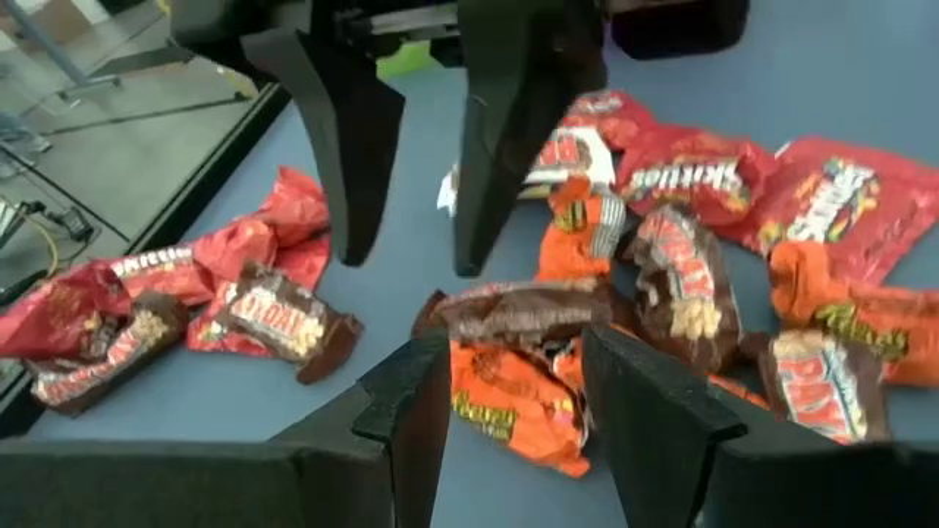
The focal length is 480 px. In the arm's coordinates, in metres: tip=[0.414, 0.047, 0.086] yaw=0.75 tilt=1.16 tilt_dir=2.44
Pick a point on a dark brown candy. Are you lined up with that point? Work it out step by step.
Dark brown candy: at (275, 310)
Spot straight below the gripper: (566, 493)
Offset right in the image ≈ -0.136 m
Offset up in the image ≈ 0.098 m
Image right, in the arm's axes = (cos(yaw), sin(yaw)) = (cos(0.75), sin(0.75)) = (0.732, 0.682)
Image up, in the arm's axes = (-sin(yaw), cos(yaw)) = (-0.682, 0.732)
Move = offset right * image right + offset up * image up = -0.136 * (0.732, 0.682) + 0.098 * (-0.682, 0.732) = (-0.166, -0.021) m
Goal = tip + move = (0.414, 0.047) + (-0.166, -0.021) = (0.248, 0.026) m
Length of the move = sqrt((-0.166)^2 + (-0.021)^2) = 0.167 m
Lined up (within 0.02 m)? 0.167 >= 0.02, so no
